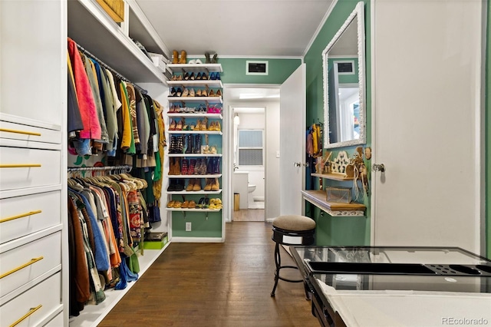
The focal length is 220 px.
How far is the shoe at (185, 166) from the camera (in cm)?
294.1
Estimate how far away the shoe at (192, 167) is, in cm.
294.3
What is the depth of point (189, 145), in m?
2.94
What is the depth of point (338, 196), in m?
1.57
